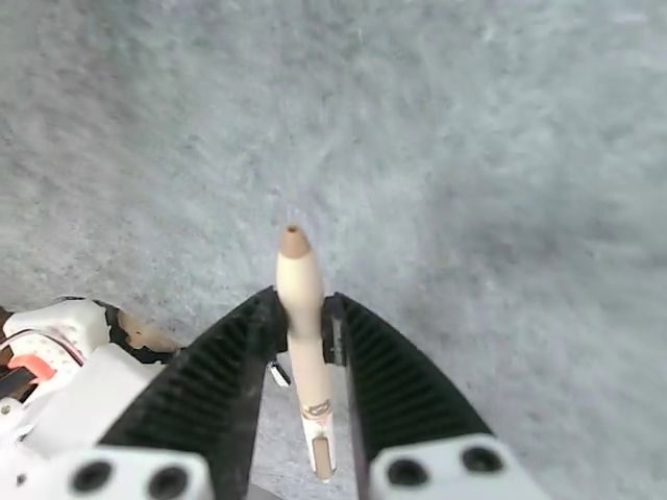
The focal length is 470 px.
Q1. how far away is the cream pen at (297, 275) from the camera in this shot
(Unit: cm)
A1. 11.8

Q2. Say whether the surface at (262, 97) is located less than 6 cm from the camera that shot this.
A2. Nope.

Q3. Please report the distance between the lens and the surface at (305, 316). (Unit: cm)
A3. 12.6

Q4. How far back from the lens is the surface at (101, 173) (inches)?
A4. 6.9

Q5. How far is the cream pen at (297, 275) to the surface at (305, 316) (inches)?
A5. 0.6

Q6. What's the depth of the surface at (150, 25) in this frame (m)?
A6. 0.135

